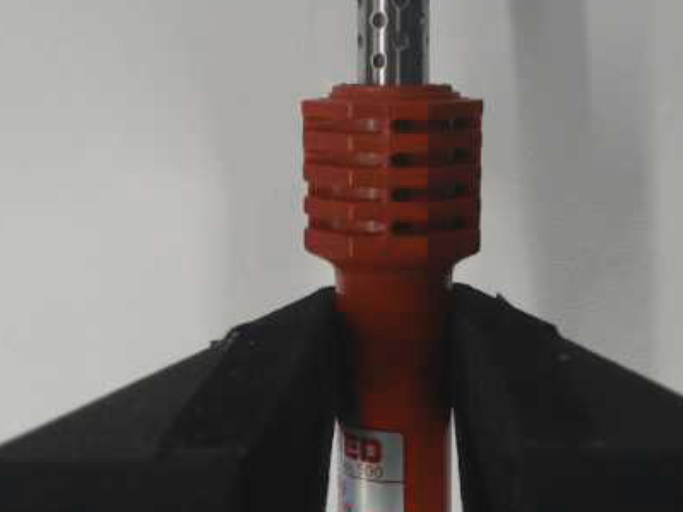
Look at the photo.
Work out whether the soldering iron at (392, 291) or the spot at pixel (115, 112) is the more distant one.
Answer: The spot at pixel (115, 112)
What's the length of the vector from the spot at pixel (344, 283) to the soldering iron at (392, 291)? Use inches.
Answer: 0.3 inches
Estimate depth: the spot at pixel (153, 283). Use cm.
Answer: 20.9 centimeters
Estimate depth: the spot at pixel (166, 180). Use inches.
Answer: 7.9 inches
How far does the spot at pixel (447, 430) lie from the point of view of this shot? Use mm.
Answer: 154 millimeters
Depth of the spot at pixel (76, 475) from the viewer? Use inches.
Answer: 3.2 inches
